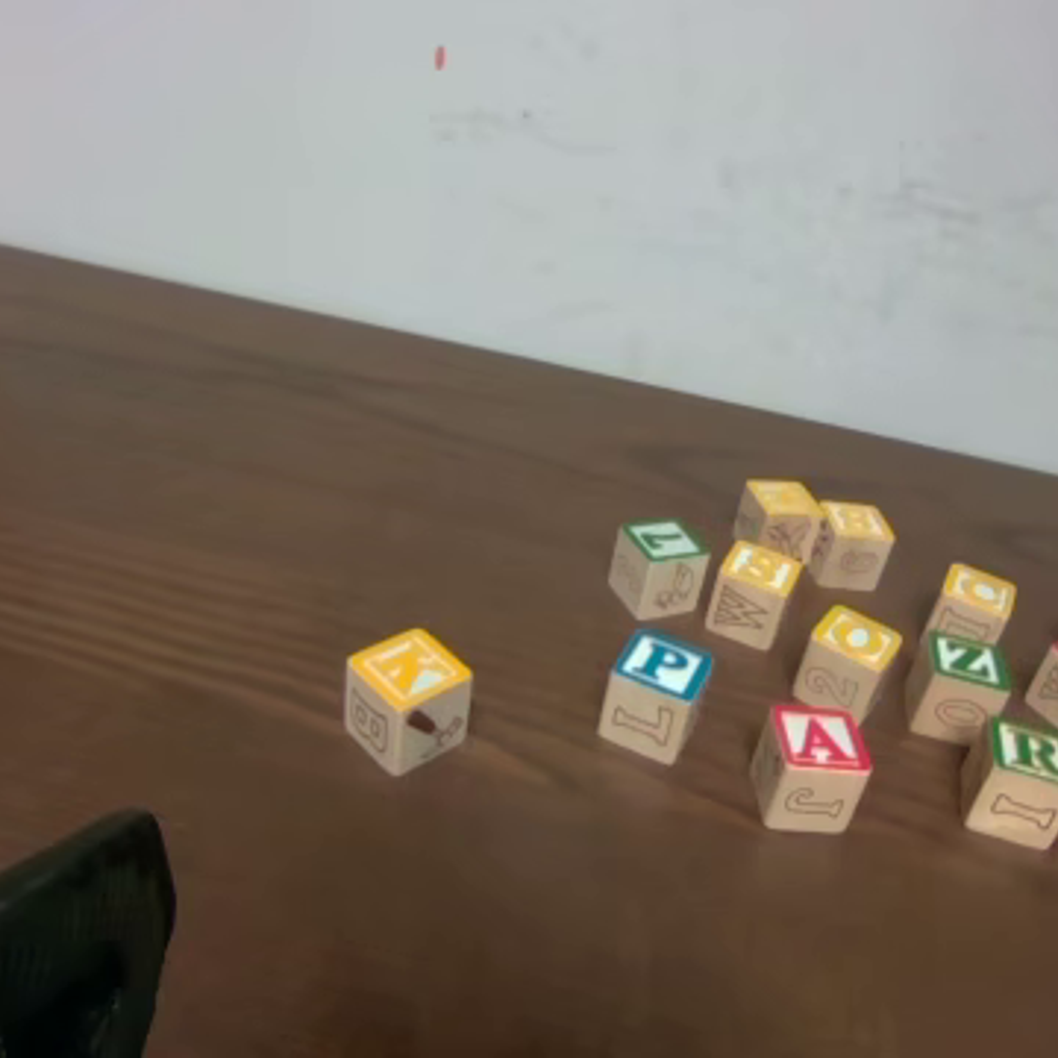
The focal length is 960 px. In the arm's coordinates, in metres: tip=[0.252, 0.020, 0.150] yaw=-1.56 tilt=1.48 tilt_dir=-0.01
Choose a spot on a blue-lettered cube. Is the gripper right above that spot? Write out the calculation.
Blue-lettered cube: at (659, 674)
Going straight down, the gripper lands: below the image
Error right in the image ≈ 0.038 m
Error up in the image ≈ 0.191 m
Image right, in the arm's axes = (cos(yaw), sin(yaw)) = (cos(-1.56), sin(-1.56)) = (0.011, -1.000)
Image up, in the arm's axes = (-sin(yaw), cos(yaw)) = (1.000, 0.011)
Move = error right × image right + error up × image up = 0.038 × (0.011, -1.000) + 0.191 × (1.000, 0.011) = (0.191, -0.036) m
Target = tip + move = (0.252, 0.020) + (0.191, -0.036) = (0.443, -0.016) m
Length of the move = √(0.191² + (-0.036)²) = 0.194 m
Lined up (within 0.02 m)? 0.194 ≥ 0.02, so no
